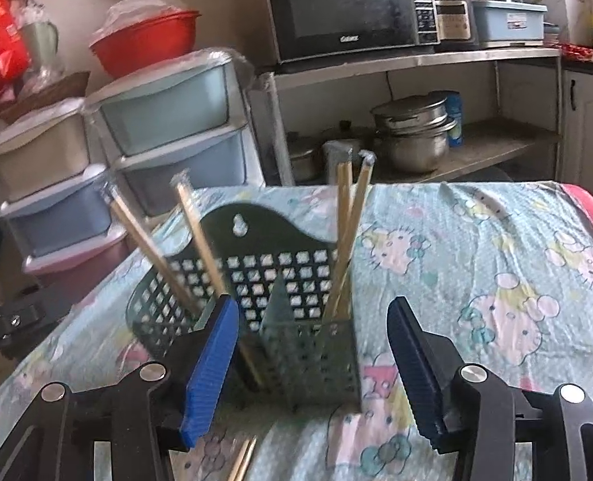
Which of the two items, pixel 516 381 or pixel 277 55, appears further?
pixel 277 55

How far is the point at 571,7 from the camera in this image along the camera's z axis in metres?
0.971

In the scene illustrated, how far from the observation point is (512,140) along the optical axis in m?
1.107

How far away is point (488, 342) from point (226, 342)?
27.7 centimetres

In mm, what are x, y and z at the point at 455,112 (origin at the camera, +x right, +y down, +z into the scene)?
(522, -419, 1024)

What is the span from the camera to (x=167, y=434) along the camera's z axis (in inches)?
2.58

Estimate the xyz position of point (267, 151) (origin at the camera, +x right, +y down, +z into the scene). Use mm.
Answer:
(-76, -231, 895)

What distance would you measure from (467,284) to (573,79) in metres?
1.243

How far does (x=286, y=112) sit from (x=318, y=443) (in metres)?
1.050

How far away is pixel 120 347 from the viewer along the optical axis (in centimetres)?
38.2

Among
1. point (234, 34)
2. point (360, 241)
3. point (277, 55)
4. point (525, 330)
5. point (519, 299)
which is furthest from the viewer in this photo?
point (234, 34)

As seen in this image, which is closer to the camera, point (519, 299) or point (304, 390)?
point (304, 390)

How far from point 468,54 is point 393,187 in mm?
569

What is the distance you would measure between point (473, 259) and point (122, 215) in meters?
0.386

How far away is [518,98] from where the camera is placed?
1248 millimetres

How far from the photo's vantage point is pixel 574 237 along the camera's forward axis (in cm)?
37.2

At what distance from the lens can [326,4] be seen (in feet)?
2.231

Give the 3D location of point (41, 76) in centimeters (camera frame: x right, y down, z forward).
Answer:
(-60.4, -36.8, 59.6)

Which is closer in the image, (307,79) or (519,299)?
(519,299)

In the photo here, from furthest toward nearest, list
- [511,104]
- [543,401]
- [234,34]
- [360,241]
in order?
[511,104], [234,34], [360,241], [543,401]

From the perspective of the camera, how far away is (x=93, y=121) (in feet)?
2.207

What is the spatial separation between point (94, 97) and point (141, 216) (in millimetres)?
319

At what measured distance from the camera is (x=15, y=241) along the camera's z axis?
0.727 m
